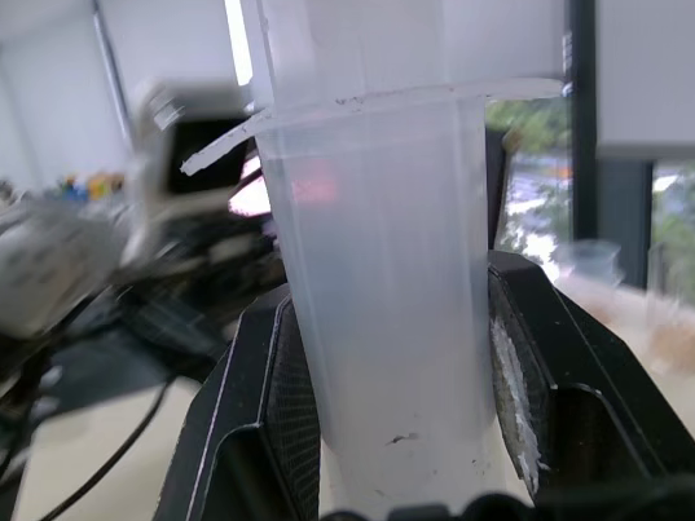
less depth (the spot at column 30, row 391 vs the spot at column 485, row 336): spot at column 485, row 336
less depth (the spot at column 382, row 482 vs the spot at column 187, row 451): spot at column 187, row 451
less depth (the spot at column 612, row 385 vs the spot at column 91, row 216): spot at column 612, row 385
the spot at column 365, row 206 camera distance (inches): 3
